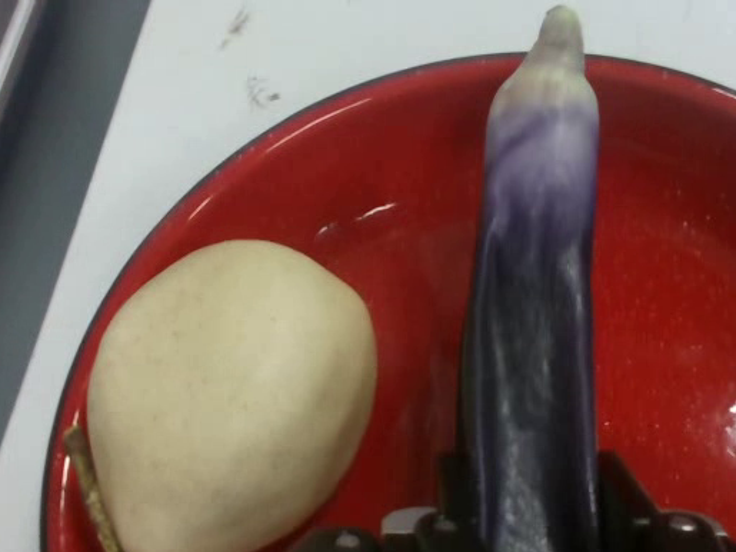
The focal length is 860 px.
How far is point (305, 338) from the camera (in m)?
0.21
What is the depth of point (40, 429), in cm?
28.5
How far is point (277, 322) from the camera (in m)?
0.21
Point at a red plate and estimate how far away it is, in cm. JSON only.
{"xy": [699, 256], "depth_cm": 25.9}
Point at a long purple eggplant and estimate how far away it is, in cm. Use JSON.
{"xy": [535, 358], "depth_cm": 17.2}
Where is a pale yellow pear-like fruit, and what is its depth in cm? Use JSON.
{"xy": [227, 406], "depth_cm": 20.2}
